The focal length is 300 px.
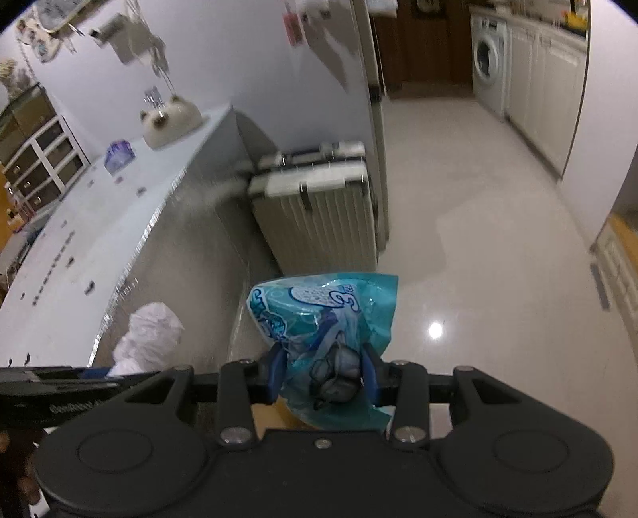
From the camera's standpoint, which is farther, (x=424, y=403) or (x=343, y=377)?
(x=343, y=377)

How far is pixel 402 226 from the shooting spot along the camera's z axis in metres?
1.321

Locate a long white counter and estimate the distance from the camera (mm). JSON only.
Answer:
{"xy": [79, 238], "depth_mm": 509}

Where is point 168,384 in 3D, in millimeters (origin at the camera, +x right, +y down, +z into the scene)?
(-49, 34, 79)

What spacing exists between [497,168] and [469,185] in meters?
0.282

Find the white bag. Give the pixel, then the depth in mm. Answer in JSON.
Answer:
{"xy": [148, 338], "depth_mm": 211}

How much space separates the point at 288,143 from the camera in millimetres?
881

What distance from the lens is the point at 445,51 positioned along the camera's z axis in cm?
197.2

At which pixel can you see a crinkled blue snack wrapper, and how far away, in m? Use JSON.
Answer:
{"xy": [323, 315], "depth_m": 0.136}

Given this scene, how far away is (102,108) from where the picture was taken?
28.13 inches

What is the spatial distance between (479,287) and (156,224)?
1.093 m

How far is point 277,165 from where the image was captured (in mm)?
849

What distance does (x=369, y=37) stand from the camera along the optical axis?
23.86 inches

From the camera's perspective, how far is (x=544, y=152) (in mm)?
1331

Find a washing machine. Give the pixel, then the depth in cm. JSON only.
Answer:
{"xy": [489, 60], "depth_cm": 154.6}

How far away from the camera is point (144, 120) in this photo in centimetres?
61.5

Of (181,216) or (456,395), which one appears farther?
(181,216)

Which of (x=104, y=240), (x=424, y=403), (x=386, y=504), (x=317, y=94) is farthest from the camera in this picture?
(x=317, y=94)

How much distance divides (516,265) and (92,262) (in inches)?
55.34

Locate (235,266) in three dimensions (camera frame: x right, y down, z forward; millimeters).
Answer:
(-234, -25, 748)

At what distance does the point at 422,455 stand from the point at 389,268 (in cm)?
117.9
